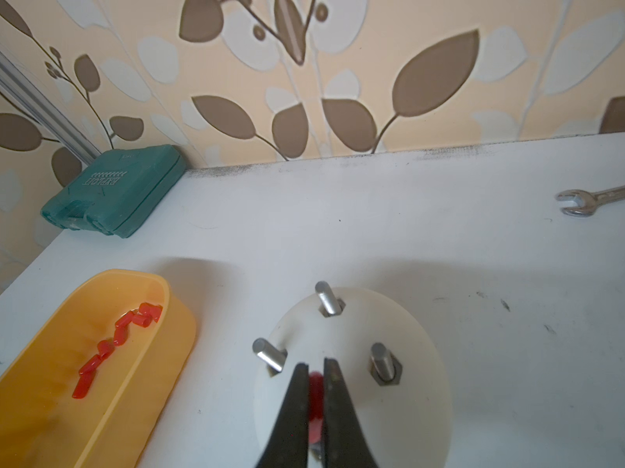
[request] For the log: distance between the surface at column 161, row 354 and the surface at column 271, row 296? Tell me briefly.
[reply] 11.9 centimeters or so.
[request] Camera distance of the surface at column 288, row 101? Tell me briefly.
[reply] Close to 40.4 centimeters.
[request] Which object lies further away from the lens, the surface at column 161, row 354 or the surface at column 271, row 296? Tell me briefly.
[reply] That would be the surface at column 271, row 296.
